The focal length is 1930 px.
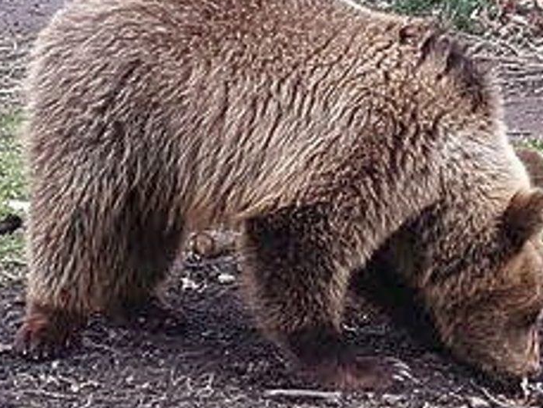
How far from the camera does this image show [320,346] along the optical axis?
5622 millimetres

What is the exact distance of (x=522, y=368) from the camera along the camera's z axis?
18.8 ft

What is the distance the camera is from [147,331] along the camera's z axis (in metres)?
6.15

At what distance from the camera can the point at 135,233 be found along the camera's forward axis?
5931 mm

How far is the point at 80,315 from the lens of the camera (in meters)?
5.89

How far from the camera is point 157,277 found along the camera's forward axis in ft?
20.1

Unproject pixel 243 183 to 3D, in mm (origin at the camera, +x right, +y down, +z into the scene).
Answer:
(-81, -60, 5622)

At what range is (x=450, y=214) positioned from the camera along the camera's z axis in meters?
5.66

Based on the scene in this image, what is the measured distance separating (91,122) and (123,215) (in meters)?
0.30

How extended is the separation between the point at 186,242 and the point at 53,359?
681 mm

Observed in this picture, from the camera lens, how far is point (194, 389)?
18.3 ft

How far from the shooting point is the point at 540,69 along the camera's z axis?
32.8ft

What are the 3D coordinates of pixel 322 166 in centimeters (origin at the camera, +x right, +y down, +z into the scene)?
(14, -11, 551)

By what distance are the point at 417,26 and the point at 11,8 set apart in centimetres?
616

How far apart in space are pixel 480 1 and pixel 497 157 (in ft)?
16.7

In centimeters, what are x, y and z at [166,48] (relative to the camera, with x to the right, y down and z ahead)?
(-30, -45, 570)

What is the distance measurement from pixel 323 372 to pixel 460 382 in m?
0.48

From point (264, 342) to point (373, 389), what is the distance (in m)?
0.58
